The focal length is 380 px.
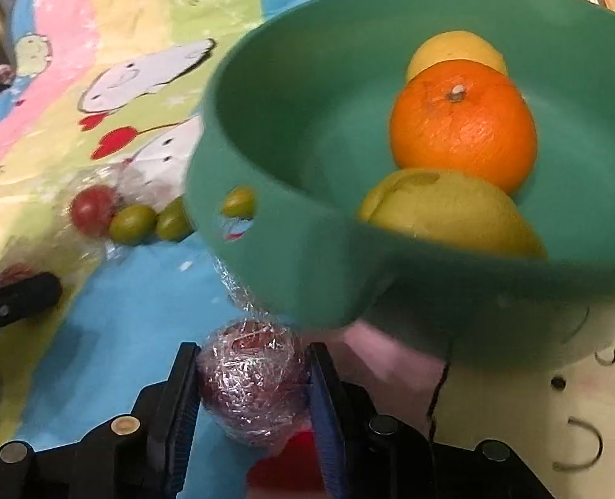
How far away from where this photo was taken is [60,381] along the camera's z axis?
139 mm

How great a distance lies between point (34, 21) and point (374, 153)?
59.9 cm

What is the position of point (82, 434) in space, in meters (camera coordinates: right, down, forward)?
(-0.088, 0.075, 0.120)

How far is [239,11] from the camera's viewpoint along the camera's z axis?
404 mm

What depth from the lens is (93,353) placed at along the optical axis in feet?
0.480

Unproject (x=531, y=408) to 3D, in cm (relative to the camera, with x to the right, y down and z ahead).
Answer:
(7.4, 5.0, 10.0)

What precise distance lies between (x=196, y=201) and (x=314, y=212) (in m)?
0.038

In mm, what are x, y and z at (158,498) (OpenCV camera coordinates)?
(-28, 49, 60)

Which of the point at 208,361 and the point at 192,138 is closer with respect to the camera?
the point at 208,361

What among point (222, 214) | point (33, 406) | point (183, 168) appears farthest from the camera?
point (183, 168)

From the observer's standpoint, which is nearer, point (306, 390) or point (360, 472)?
point (360, 472)

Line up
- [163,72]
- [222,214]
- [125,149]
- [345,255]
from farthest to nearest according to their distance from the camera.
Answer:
[163,72]
[125,149]
[222,214]
[345,255]

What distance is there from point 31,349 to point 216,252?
146 millimetres

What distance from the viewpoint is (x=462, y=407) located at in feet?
0.351

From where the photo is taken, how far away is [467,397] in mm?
109

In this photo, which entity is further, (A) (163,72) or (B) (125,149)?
(A) (163,72)

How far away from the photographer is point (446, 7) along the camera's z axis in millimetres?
177

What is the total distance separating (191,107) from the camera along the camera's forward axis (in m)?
0.273

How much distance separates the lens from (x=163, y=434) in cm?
7.0

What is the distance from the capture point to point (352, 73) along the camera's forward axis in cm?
19.7

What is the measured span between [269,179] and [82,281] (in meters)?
0.151

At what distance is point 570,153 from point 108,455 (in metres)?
0.226

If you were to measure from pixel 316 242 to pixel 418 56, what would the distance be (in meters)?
0.163
